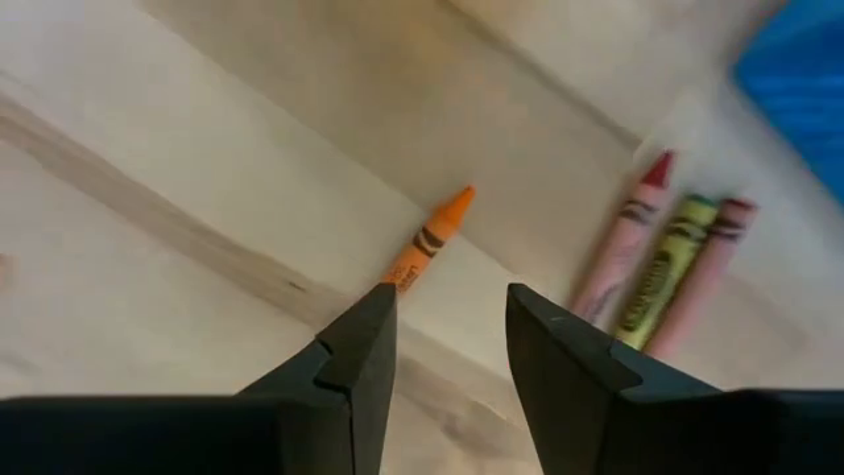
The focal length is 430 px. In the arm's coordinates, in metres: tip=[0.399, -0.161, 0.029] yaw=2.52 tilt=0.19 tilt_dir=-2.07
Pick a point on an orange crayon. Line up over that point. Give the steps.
Orange crayon: pixel (441, 226)
Where the gripper would land: (454, 275)
Gap right in the picture ≈ -0.004 m
Gap up in the picture ≈ 0.017 m
Picture right, in the arm's axes = (cos(yaw), sin(yaw)) = (cos(2.52), sin(2.52)) = (-0.813, 0.582)
Picture up, in the arm's axes = (-sin(yaw), cos(yaw)) = (-0.582, -0.813)
Move = gap right * picture right + gap up * picture up = -0.004 * (-0.813, 0.582) + 0.017 * (-0.582, -0.813) = (-0.007, -0.016) m
New position = tip + move = (0.399, -0.161) + (-0.007, -0.016) = (0.392, -0.177) m
Length of the move = sqrt((-0.007)^2 + (-0.016)^2) = 0.017 m
Lined up to begin with (within 0.02 m)? 0.017 < 0.02, so yes
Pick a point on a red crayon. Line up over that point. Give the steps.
Red crayon: pixel (611, 272)
Where the gripper would land: (454, 275)
Gap right in the picture ≈ 0.051 m
Gap up in the picture ≈ 0.001 m
Picture right, in the arm's axes = (cos(yaw), sin(yaw)) = (cos(2.52), sin(2.52)) = (-0.813, 0.582)
Picture up, in the arm's axes = (-sin(yaw), cos(yaw)) = (-0.582, -0.813)
Move = gap right * picture right + gap up * picture up = 0.051 * (-0.813, 0.582) + 0.001 * (-0.582, -0.813) = (-0.042, 0.029) m
New position = tip + move = (0.399, -0.161) + (-0.042, 0.029) = (0.357, -0.132) m
Length of the move = sqrt((-0.042)^2 + 0.029^2) = 0.051 m
Lined up to begin with (within 0.02 m)? 0.051 >= 0.02, so no
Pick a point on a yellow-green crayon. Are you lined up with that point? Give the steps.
Yellow-green crayon: pixel (695, 215)
Where the gripper would land: (454, 275)
Gap right in the picture ≈ 0.076 m
Gap up in the picture ≈ 0.020 m
Picture right, in the arm's axes = (cos(yaw), sin(yaw)) = (cos(2.52), sin(2.52)) = (-0.813, 0.582)
Picture up, in the arm's axes = (-sin(yaw), cos(yaw)) = (-0.582, -0.813)
Move = gap right * picture right + gap up * picture up = 0.076 * (-0.813, 0.582) + 0.020 * (-0.582, -0.813) = (-0.073, 0.028) m
New position = tip + move = (0.399, -0.161) + (-0.073, 0.028) = (0.326, -0.133) m
Length of the move = sqrt((-0.073)^2 + 0.028^2) = 0.078 m
Lined up (within 0.02 m)? 0.078 >= 0.02, so no
